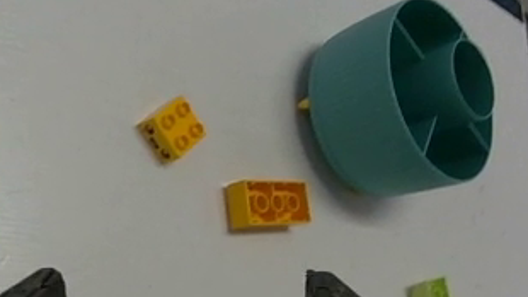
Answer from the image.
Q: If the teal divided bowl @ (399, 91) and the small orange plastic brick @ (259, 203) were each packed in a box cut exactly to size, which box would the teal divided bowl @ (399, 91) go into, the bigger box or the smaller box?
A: The bigger box.
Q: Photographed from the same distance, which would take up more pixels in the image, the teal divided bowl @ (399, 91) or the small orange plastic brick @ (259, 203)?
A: The teal divided bowl.
